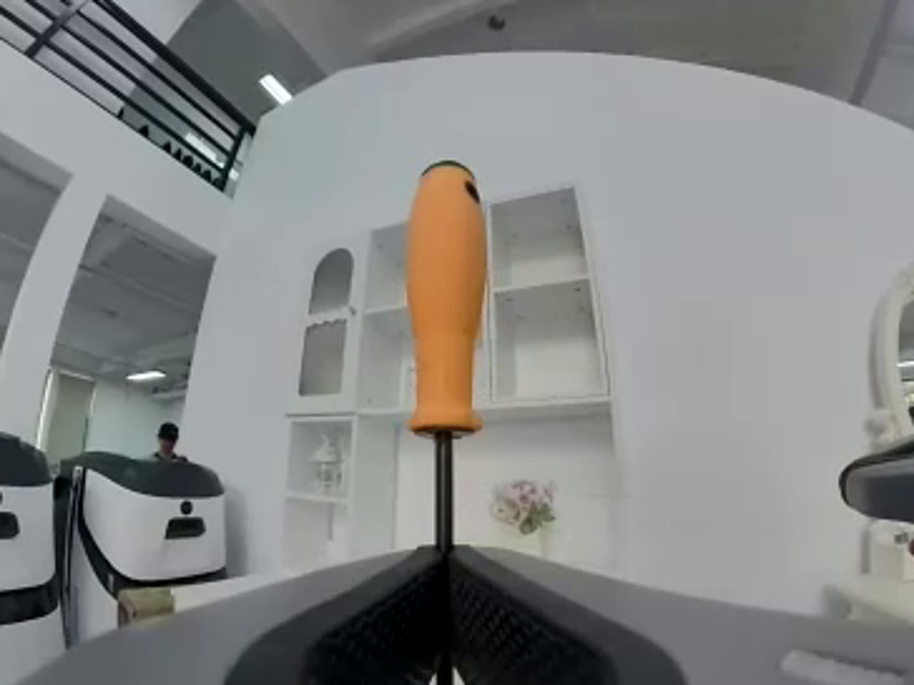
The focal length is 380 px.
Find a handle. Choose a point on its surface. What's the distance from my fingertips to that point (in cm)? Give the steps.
Where the fingertips would meet: at (463, 545), depth: about 11.0 cm
Handle: at (445, 219), depth: about 12.0 cm
Forward = object depth - fingertip depth = 12.0 - 11.0 = 1.0 cm
Right of the fingertips: about -0.5 cm
Down from the fingertips: about -10.4 cm
Distance = sqrt(forward^2 + right^2 + down^2) = sqrt(1.0^2 + (-0.5)^2 + (-10.4)^2) = 10.5 cm
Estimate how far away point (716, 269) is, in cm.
97.1
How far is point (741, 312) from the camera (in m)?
0.916
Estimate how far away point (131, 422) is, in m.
5.423
